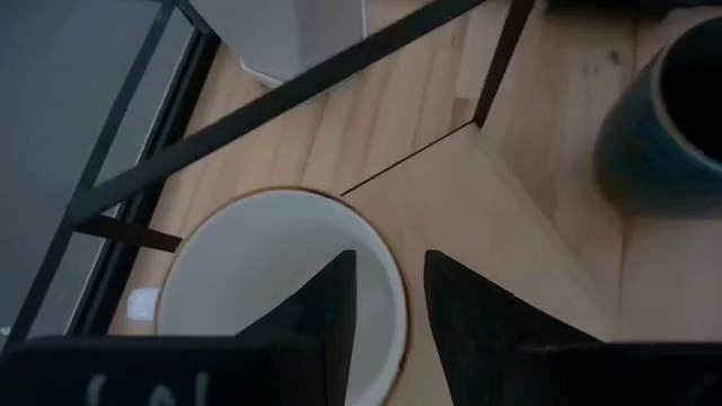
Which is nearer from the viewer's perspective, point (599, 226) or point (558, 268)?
point (558, 268)

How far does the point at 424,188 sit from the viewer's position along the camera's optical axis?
0.25 m

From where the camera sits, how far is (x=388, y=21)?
333 millimetres

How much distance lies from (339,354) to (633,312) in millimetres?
259

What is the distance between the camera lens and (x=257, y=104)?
0.14m

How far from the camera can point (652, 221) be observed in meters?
0.26

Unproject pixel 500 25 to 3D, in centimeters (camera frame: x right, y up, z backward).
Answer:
(12.1, 16.0, -32.0)

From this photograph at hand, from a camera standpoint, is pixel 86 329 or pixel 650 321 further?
pixel 86 329

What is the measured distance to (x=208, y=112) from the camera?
338mm

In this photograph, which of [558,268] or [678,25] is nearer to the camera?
[558,268]

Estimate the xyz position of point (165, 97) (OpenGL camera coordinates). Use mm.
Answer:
(-189, 104, -346)

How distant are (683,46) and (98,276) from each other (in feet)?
1.40

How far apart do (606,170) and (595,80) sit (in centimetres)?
9.9

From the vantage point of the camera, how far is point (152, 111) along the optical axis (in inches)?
14.25

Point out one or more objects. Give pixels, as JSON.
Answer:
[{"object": "white mug", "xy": [254, 254]}]

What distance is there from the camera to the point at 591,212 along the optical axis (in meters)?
0.27

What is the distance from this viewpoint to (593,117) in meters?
0.28

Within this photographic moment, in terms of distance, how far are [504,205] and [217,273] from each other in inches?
7.12
